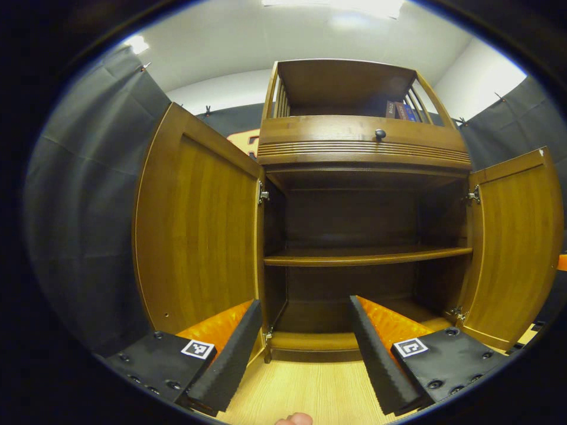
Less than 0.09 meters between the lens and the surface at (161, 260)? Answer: No
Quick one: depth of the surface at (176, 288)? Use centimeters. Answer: 16.5 centimeters
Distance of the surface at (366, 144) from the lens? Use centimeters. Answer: 36.9 centimeters
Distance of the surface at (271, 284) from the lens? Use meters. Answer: 0.473 meters
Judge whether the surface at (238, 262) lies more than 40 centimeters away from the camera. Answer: No
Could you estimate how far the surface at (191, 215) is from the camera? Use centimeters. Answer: 20.4 centimeters
